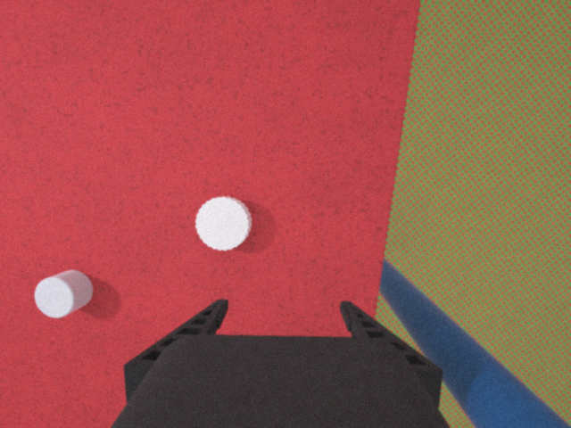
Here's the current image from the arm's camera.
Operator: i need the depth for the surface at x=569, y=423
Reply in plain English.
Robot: I'd say 1.20 m.
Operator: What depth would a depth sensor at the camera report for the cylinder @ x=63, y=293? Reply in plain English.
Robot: Approximately 0.28 m.
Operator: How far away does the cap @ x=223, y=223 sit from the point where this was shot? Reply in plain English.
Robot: That's 0.27 m.
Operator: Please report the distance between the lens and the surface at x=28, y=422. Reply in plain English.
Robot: 0.32 m.
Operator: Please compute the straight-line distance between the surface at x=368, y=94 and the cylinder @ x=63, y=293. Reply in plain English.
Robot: I'd say 0.35 m.
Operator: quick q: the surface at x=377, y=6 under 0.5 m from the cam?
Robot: yes
